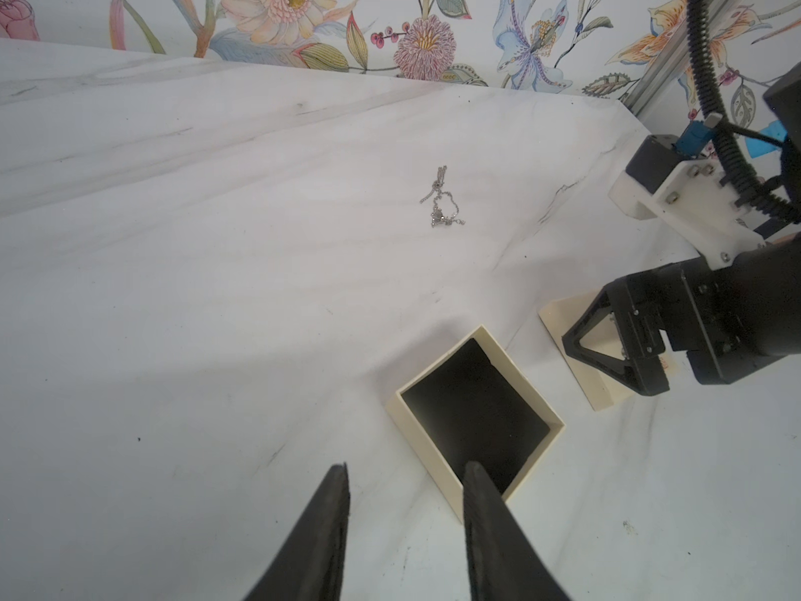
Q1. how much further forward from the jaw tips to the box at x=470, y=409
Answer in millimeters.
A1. 99 mm.

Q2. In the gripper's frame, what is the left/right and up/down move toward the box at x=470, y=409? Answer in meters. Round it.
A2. Right by 0.04 m, then down by 0.07 m.

